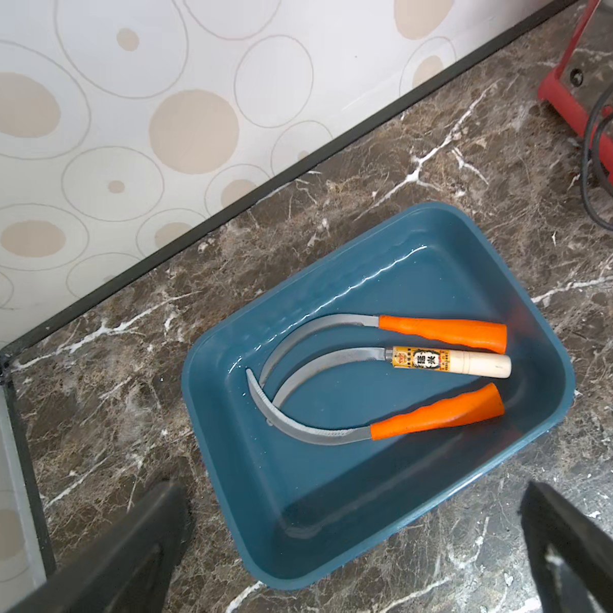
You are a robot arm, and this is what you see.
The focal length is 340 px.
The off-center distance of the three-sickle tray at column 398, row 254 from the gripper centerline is 2.2 inches right.
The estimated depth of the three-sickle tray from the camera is 16.8 inches.
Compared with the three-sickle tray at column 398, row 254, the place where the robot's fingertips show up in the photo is lower.
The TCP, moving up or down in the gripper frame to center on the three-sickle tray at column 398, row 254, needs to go 2.0 inches down.
